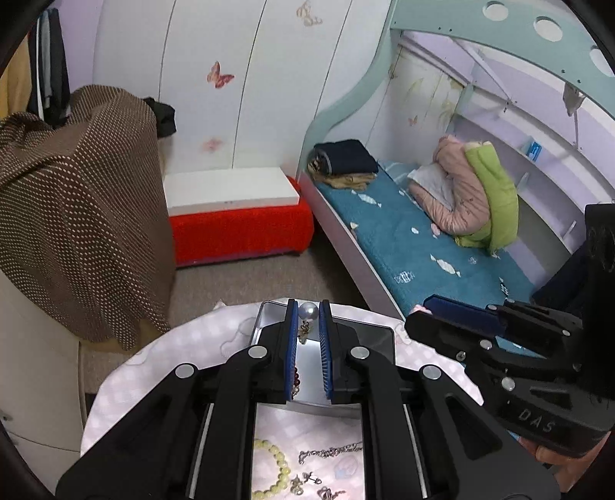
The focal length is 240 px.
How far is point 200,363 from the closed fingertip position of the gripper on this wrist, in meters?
0.177

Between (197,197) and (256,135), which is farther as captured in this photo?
(256,135)

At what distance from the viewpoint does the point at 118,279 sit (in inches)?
16.08

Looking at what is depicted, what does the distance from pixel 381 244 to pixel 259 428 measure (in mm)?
823

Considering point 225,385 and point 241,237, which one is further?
point 241,237

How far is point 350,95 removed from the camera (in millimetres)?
1056

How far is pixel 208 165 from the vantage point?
3.583 ft

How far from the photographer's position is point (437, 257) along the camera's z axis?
3.097 ft

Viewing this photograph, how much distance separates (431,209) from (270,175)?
2.911 feet

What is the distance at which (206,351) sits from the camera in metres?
0.234

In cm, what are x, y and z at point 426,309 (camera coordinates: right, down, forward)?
(7.8, 4.0, 13.6)

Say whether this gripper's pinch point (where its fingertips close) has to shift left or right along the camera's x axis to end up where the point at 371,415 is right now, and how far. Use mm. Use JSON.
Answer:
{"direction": "right", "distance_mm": 18}

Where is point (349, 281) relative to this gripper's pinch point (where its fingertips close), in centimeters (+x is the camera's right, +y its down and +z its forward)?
(23.2, 15.6, 116.7)

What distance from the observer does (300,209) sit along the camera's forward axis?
43.19 inches

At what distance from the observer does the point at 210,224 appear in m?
0.934

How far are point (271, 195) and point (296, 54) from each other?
2.315 feet

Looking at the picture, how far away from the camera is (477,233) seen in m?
1.007

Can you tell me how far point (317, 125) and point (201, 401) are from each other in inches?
50.42

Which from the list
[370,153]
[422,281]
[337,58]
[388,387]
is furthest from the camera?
[370,153]

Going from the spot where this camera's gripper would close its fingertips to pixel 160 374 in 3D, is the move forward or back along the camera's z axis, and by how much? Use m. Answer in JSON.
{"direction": "forward", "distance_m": 0.066}

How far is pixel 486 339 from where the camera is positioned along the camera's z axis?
87 millimetres

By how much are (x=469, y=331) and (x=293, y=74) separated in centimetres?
119.5

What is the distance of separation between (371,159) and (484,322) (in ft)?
3.856

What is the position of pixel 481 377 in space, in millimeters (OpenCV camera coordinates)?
(75, 56, 69)

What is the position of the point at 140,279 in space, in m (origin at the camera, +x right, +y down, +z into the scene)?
(-0.419, 0.080, 0.479)

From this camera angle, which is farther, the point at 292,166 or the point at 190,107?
the point at 292,166

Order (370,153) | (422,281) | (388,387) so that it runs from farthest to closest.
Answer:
(370,153), (422,281), (388,387)
